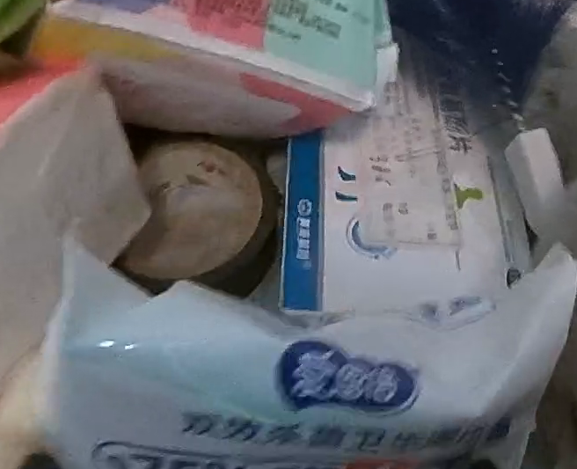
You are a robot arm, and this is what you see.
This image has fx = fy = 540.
- distance from camera to point x=310, y=280 in cm? Roughly is fine. Number only.
= 14
- I want to know how far the white-blue wipes pack at x=302, y=415 is from the camera. I need it in cm. Roughly is fine. Number only.
= 8
- which is nearer, point x=138, y=339 or point x=133, y=212
= point x=138, y=339
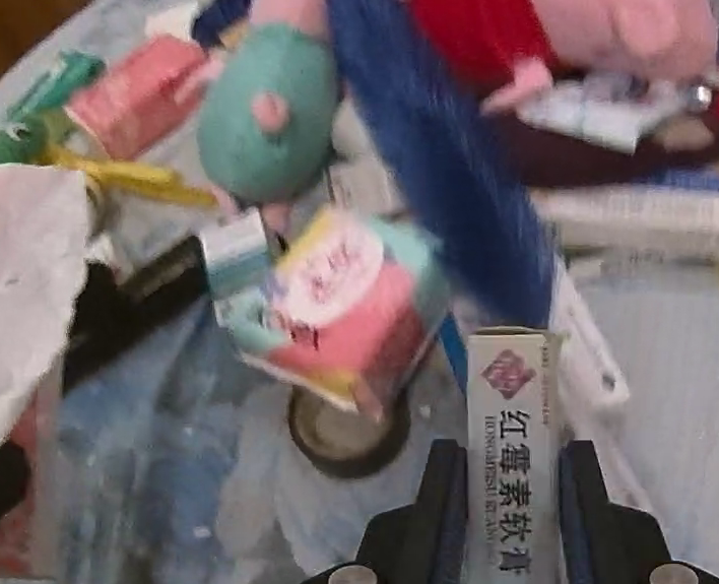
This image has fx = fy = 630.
- distance from camera to the blue duster at x=445, y=139 in cm? Roughly is fine. Number only.
= 29
- I want to know how far the tape roll at x=348, y=434 is from the camera. I need it in cm. Roughly is fine. Number only.
= 29
- which is nearer, the long white ointment box at x=514, y=516 or the teal plush at x=266, y=120
= long white ointment box
